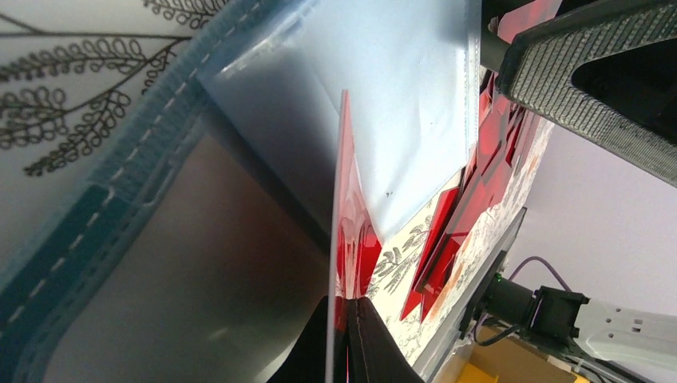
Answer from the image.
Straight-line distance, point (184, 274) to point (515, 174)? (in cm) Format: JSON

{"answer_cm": 41.3}

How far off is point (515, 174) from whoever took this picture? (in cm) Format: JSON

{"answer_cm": 40.3}

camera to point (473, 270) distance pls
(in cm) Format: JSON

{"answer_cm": 41.6}

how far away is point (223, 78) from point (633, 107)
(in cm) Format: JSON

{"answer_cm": 10.5}

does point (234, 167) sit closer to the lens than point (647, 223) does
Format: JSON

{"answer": true}

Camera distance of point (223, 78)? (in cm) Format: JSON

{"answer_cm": 5.7}

